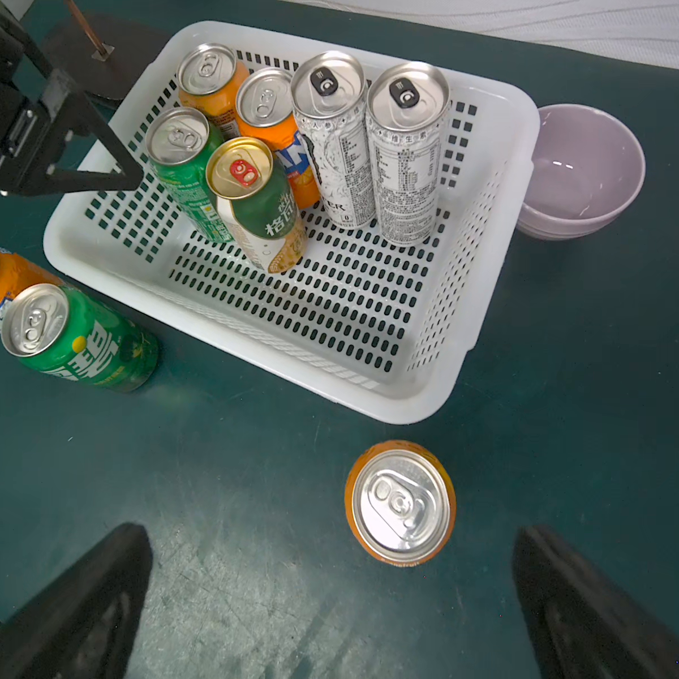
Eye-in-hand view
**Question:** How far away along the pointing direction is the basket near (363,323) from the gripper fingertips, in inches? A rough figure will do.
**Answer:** 11 inches

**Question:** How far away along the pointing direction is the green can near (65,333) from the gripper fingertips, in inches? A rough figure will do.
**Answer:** 7 inches

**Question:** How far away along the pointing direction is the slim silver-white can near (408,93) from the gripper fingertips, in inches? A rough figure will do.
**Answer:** 9 inches

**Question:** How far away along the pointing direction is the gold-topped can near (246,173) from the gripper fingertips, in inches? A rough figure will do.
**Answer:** 10 inches

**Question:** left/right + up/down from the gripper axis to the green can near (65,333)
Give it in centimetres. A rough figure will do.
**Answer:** 19 centimetres left and 4 centimetres down

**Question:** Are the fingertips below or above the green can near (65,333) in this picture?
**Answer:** below

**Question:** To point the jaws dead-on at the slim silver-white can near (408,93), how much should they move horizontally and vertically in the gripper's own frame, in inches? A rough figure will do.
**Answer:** 2 inches right and 4 inches up

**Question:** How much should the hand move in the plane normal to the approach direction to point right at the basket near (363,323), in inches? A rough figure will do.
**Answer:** 1 inch right and 3 inches down

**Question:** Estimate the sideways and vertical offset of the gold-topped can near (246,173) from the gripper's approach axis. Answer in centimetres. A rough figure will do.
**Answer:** 6 centimetres left and 6 centimetres up

